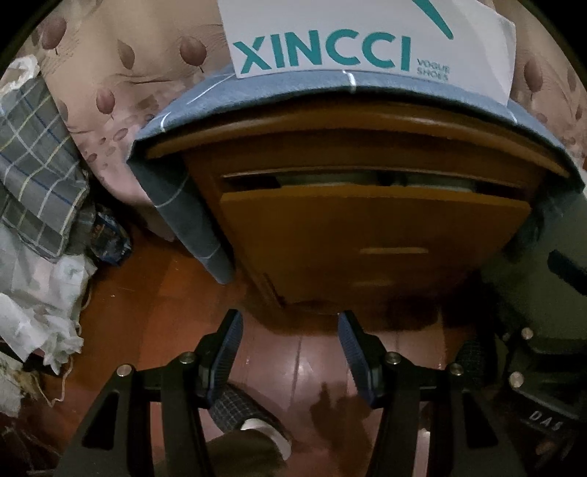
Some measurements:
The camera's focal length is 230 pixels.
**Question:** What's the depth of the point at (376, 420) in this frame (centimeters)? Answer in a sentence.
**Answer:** The estimated depth of the point at (376, 420) from the camera is 36 cm.

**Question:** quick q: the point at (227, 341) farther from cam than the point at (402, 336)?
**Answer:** no

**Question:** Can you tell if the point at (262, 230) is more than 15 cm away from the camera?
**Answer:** yes

